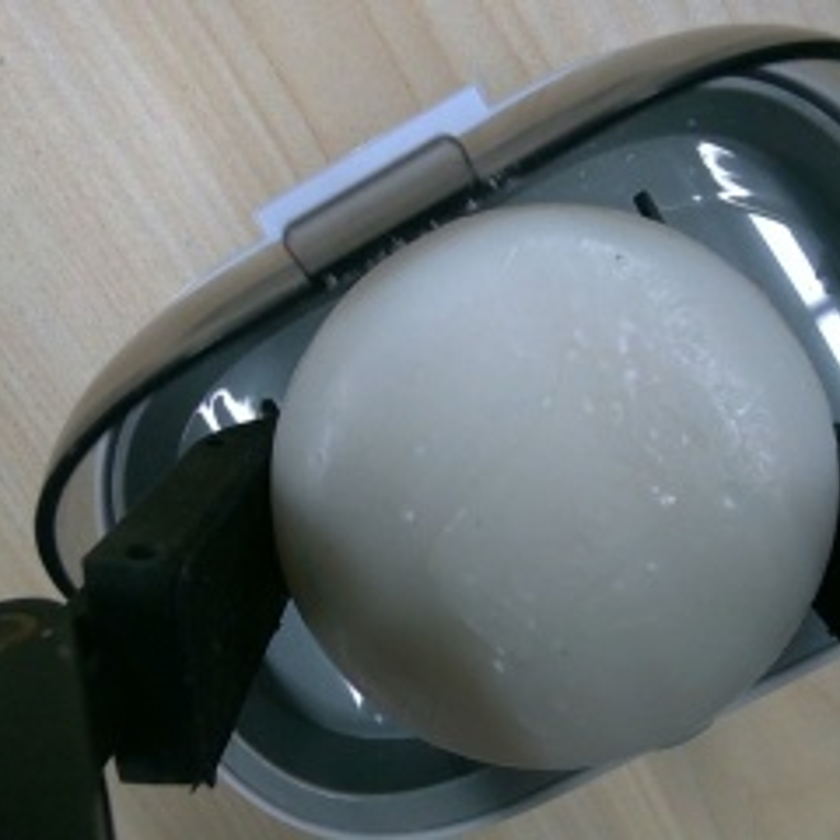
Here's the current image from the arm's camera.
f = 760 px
Query: Planning a pinch grasp: is the round white soap bar narrower than the 3.6 in finger gap? Reply YES or NO.
Result: YES.
